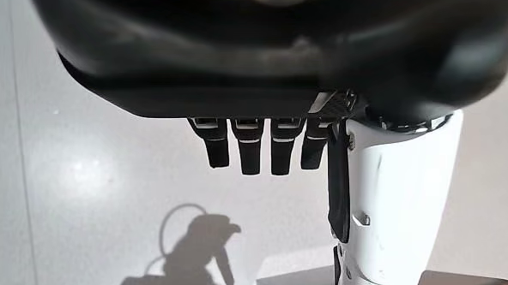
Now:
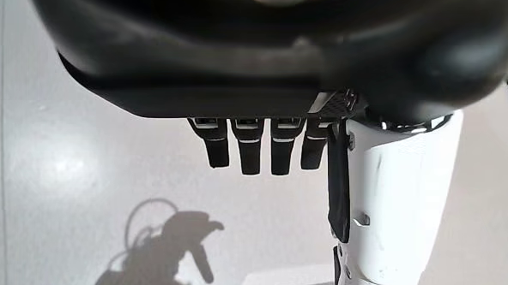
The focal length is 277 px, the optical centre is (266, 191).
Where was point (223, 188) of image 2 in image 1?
[235, 176]
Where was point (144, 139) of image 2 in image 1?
[154, 133]
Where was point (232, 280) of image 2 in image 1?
[249, 265]
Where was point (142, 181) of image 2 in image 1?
[156, 175]
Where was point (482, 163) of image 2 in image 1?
[502, 132]
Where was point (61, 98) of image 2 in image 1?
[72, 101]
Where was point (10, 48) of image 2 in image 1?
[21, 57]
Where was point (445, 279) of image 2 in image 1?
[471, 253]
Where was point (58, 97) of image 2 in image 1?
[70, 101]
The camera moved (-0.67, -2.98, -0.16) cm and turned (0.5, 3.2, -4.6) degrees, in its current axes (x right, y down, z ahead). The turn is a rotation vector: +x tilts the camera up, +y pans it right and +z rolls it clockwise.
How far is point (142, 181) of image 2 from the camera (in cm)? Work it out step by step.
Same point in image 1: (156, 175)
Lens distortion: small
Without the rotation = (156, 175) rotated by (-0.5, -3.2, 4.6) degrees = (139, 167)
Parallax in y = 167 - 181 = -14 px
Pixels from centre = 167 - 191 = -24 px
Depth = (focal length · move down - pixels from centre · move ahead) / parallax = (277 · (-2.98) - (-24) · (-0.16)) / (-14) = (-825.46 - 3.84) / (-14) = -829.3 / (-14) = 59.2 cm
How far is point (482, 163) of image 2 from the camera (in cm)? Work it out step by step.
Same point in image 1: (502, 132)
Lens distortion: small
Without the rotation = (502, 132) rotated by (-0.5, -3.2, 4.6) degrees = (480, 155)
Parallax in y = 155 - 163 = -8 px, too small to triangulate
Depth by eye ≈ 93.4 cm
